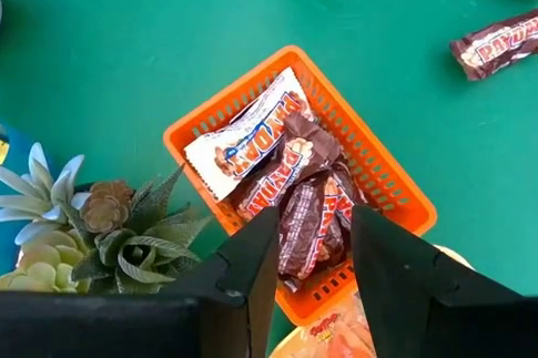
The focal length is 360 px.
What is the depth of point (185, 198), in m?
0.29
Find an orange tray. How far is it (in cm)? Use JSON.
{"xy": [389, 187], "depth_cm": 24.2}
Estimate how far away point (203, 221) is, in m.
0.19
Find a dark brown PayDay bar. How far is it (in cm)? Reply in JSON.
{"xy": [525, 36], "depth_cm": 28.2}
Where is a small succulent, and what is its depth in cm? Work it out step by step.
Pixel: (140, 256)
Edge pixels: (86, 255), (209, 217)
Apparent span = √((209 − 86)² + (255 − 217)²) = 129 px
True span ≈ 6.4 cm
Distance = focal length × true span / apparent span = 360 × 6.4 / 129 = 17.9 cm
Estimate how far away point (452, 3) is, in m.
0.32
